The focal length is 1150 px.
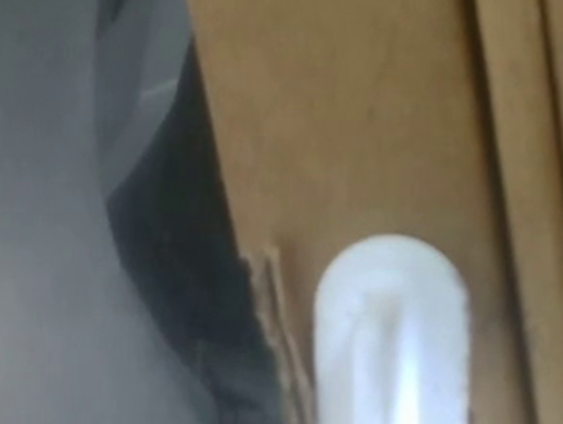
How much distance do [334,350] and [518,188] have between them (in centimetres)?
2.6

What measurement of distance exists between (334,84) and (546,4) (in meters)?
0.024

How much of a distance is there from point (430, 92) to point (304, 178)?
0.054 feet

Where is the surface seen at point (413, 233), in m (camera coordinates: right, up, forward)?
(0.014, -0.002, 0.124)

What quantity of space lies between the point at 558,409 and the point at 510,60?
0.039 metres

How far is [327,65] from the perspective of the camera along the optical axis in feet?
0.400

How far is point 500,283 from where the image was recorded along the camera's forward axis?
12.4cm

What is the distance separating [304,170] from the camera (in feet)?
0.409

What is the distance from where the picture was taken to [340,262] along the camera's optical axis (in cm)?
12.4

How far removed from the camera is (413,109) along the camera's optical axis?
0.122m

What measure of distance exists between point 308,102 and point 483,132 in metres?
0.019

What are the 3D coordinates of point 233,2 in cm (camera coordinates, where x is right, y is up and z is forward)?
(-0.5, 2.2, 12.2)

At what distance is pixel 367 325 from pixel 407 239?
0.010 metres

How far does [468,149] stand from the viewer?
0.399 ft

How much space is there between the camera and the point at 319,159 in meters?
0.124

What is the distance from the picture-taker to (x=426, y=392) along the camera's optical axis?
121mm

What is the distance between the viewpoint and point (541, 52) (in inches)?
4.65

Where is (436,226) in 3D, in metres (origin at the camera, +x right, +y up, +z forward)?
(0.017, -0.002, 0.124)
